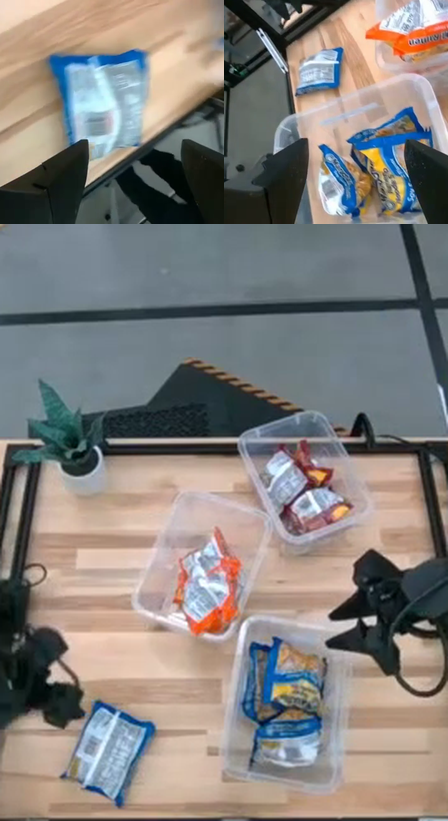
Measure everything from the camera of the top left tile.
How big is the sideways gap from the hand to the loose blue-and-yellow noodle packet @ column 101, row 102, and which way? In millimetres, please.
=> 29mm left
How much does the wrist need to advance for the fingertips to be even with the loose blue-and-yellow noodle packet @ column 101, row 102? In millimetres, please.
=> roughly 143mm
